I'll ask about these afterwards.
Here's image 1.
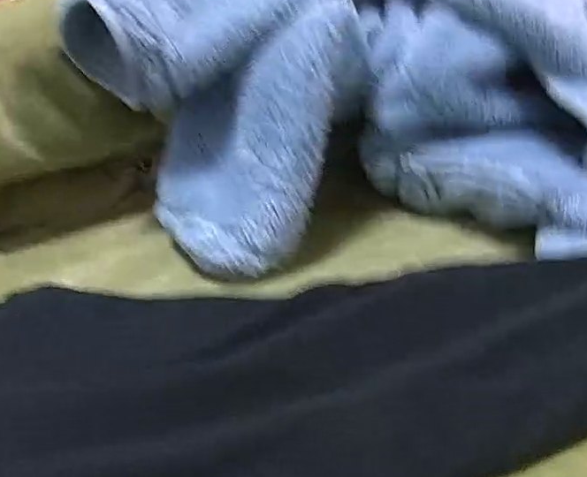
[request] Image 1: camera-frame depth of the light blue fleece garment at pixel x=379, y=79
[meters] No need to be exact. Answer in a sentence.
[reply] The depth at the light blue fleece garment at pixel x=379, y=79 is 0.39 meters.
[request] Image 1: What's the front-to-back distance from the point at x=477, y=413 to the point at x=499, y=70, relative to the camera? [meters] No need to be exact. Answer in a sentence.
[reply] From the camera, the point at x=499, y=70 is more distant than the point at x=477, y=413 by 0.15 meters.
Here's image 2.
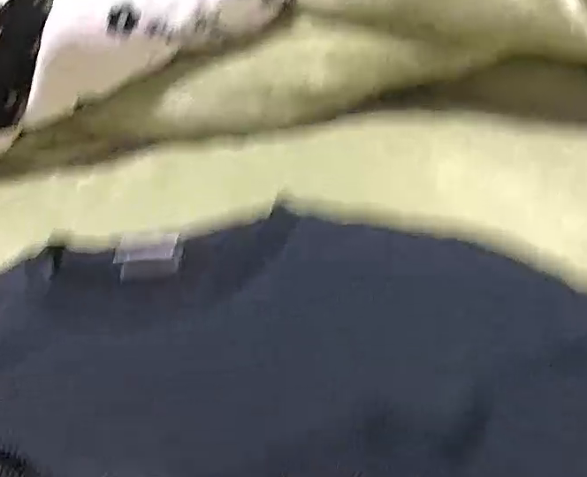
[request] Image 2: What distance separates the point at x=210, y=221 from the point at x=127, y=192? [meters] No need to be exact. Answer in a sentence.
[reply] Measured point to point, the point at x=210, y=221 and the point at x=127, y=192 are 0.11 meters apart.
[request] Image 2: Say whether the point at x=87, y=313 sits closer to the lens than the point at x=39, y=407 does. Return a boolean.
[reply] false
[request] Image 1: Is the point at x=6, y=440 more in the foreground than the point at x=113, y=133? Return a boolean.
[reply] true
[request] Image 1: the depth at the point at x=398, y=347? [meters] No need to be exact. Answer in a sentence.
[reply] Relative to the camera, the point at x=398, y=347 sits at a depth of 0.27 meters.
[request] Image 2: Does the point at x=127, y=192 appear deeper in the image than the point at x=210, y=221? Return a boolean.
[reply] true
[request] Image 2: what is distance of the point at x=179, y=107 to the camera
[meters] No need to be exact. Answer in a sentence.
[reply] Along the camera's viewing axis, the point at x=179, y=107 is 0.46 meters out.
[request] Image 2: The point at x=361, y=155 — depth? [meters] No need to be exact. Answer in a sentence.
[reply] The distance between the lens and the point at x=361, y=155 is 0.40 meters.
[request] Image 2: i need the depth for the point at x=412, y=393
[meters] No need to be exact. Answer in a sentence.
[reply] Looking through the camera, the point at x=412, y=393 is about 0.20 meters away.
